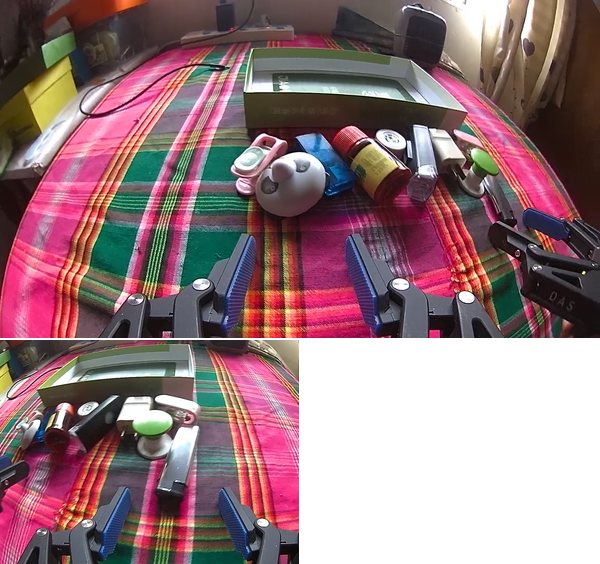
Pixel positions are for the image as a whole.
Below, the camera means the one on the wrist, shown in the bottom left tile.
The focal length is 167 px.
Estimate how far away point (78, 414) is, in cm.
16.7
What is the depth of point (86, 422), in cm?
14.2
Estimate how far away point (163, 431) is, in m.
0.131
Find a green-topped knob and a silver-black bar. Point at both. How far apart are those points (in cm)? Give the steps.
Green-topped knob: at (153, 430), depth ≈ 13.2 cm
Silver-black bar: at (179, 458), depth ≈ 13.8 cm
Gap in the image plane ≈ 3.1 cm
Depth gap = 13.8 - 13.2 = 0.6 cm
Straight-line distance = √(gap in the image plane² + depth gap²) = √(3.1² + 0.6²) = 3.2 cm
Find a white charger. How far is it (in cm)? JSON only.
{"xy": [133, 410], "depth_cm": 16.4}
